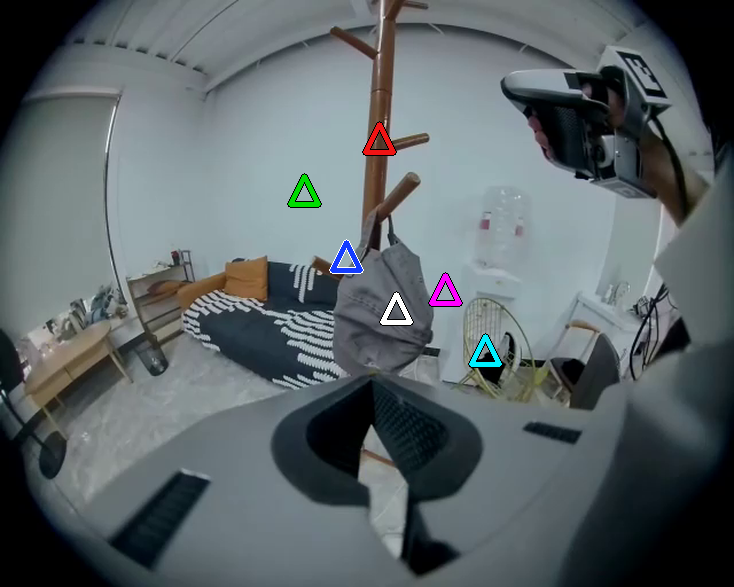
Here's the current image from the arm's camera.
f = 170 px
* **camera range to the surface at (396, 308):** 184 mm
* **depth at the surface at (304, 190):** 1173 mm
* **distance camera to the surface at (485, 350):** 944 mm
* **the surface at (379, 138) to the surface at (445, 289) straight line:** 1114 mm
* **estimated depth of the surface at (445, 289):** 1155 mm
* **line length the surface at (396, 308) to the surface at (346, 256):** 1143 mm
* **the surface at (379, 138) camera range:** 198 mm
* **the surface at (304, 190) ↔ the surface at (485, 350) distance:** 1710 mm
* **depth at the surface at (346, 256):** 1272 mm
